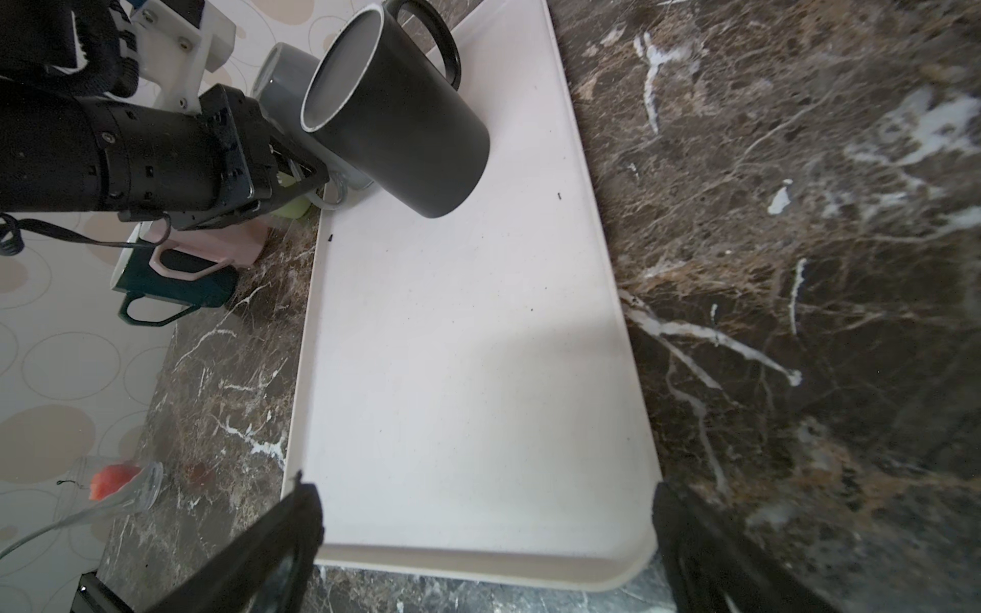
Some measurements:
how far left right up down to get on the black mug near (383, 109)
Answer: Left: 5.7 cm, then up: 9.2 cm.
What is the lateral distance, with direction, from the gripper tips to the tray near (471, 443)?
Answer: Left: 0.9 cm.
